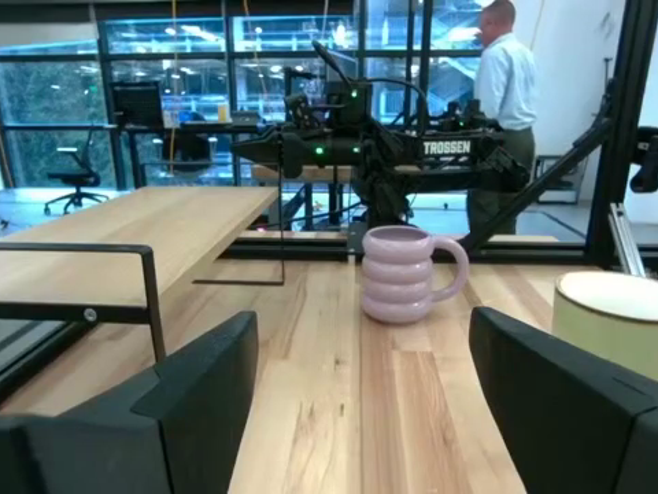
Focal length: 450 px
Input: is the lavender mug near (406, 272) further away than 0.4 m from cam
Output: Yes.
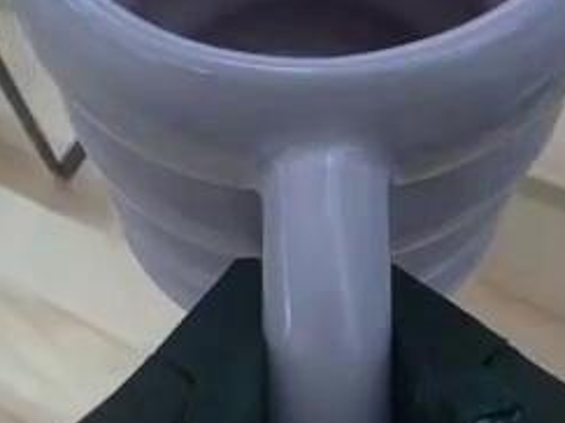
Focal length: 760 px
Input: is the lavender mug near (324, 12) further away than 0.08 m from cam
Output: Yes.
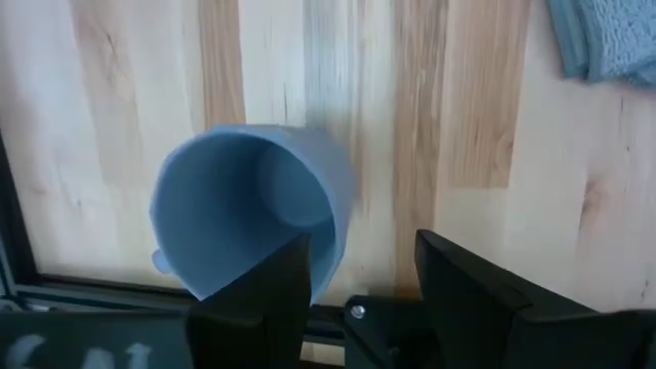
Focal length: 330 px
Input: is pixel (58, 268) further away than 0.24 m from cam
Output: Yes.
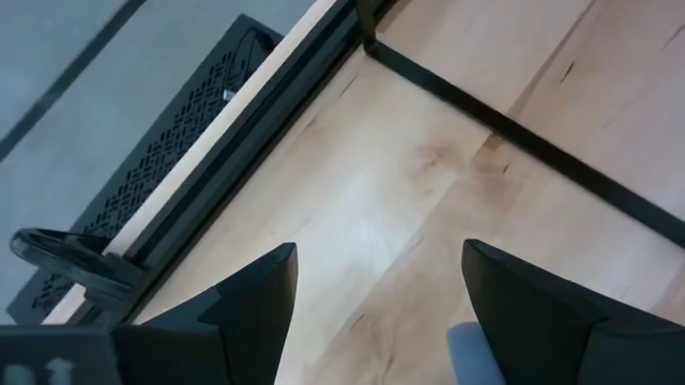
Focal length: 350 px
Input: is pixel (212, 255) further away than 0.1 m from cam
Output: Yes.
